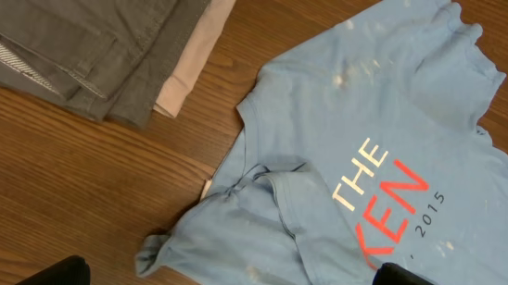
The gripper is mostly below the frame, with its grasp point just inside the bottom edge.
From the viewpoint of this photo, the grey trousers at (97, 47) are 250 millimeters away.
From the viewpoint of this photo, the T-shirt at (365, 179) is 359 millimeters away.
The lateral shift required before the jaws line up with the grey trousers is 114 millimeters left.
In the tool frame, the up-or-down offset from the tool line to the grey trousers is 52 millimeters up.
I need to move sideways to line up with the T-shirt, and the move is 158 millimeters right.
